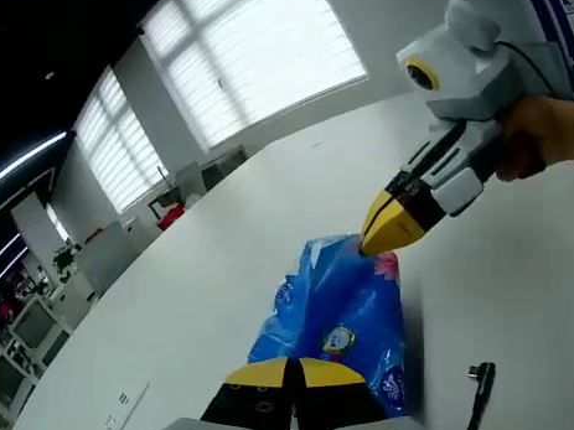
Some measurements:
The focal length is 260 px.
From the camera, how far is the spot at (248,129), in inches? 88.7 in.
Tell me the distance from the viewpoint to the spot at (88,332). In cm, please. 49.1 cm.
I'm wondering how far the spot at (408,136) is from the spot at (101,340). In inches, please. 33.0 in.
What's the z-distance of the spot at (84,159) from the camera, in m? 3.639 m.
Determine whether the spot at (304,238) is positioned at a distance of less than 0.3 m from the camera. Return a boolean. False
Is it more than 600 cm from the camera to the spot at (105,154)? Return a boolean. False
